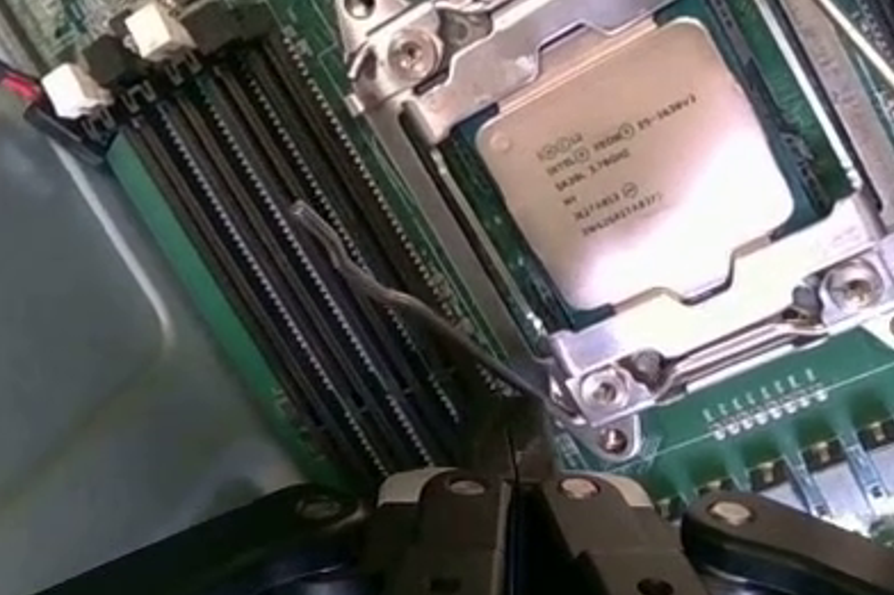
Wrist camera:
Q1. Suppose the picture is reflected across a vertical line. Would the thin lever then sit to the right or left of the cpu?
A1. right

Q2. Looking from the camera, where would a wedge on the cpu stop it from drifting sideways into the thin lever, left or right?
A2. left

